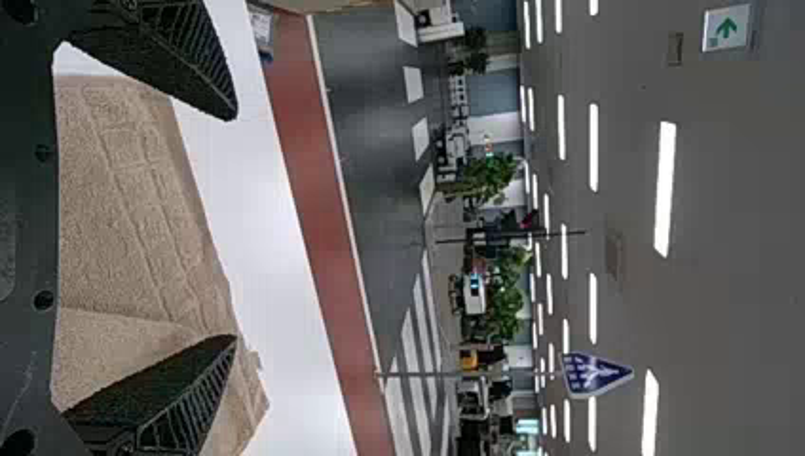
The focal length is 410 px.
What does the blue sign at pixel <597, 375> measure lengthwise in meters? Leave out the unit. 0.48
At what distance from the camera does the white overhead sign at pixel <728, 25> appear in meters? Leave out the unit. 2.40
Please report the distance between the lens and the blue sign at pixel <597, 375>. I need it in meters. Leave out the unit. 3.07
